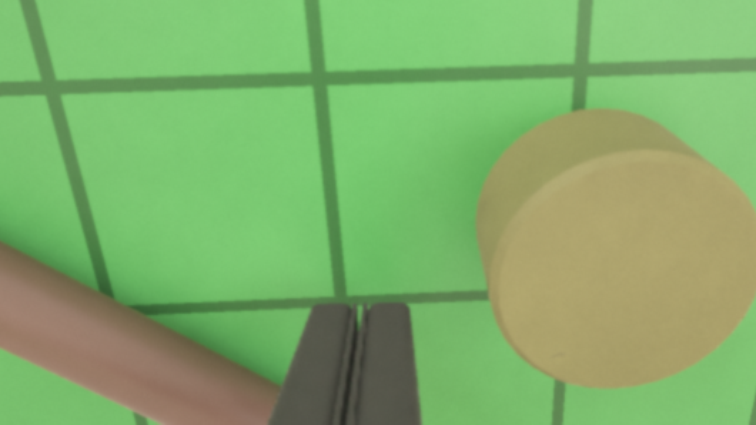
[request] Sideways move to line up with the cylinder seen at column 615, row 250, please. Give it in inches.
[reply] 1.5 inches right.
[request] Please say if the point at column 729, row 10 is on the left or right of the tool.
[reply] Right.
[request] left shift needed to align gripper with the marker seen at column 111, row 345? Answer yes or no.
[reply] Yes.
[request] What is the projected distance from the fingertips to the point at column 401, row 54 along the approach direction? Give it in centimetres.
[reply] Approximately 1.0 centimetres.
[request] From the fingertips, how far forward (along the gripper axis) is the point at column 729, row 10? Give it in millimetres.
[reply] Approximately 11 millimetres.
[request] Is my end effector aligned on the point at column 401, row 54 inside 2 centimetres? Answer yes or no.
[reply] No.
